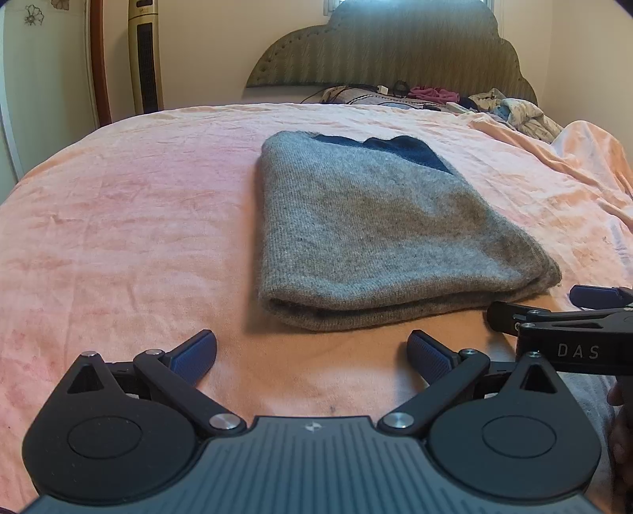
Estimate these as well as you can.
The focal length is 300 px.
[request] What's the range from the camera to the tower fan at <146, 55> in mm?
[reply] around 819 millimeters
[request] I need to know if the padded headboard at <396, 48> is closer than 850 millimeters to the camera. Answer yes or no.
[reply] no
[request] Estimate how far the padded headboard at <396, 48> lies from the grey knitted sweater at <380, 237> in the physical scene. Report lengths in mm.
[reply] around 1542 millimeters
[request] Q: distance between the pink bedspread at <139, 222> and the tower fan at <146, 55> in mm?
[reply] around 1109 millimeters
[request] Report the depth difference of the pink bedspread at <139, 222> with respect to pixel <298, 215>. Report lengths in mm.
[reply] around 55 millimeters
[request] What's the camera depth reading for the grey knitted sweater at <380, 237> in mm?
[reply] around 188 millimeters
